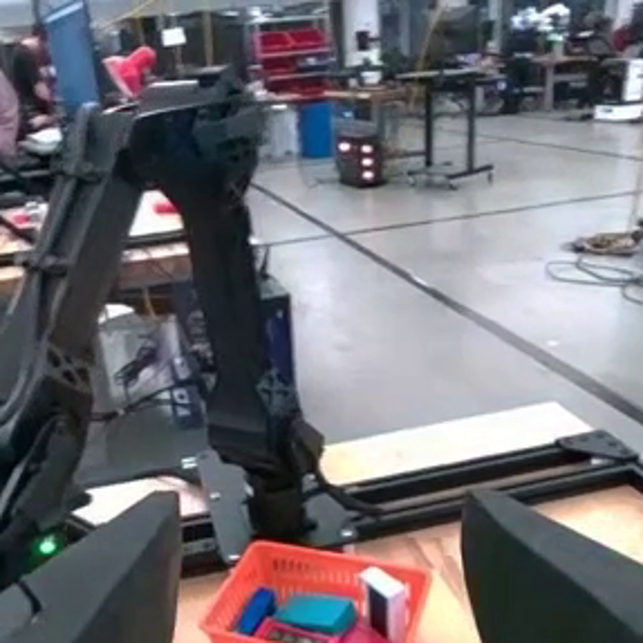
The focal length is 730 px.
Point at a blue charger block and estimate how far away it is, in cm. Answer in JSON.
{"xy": [321, 614], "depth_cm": 55.8}
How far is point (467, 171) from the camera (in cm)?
609.5
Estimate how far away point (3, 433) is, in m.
0.395
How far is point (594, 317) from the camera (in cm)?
342.8
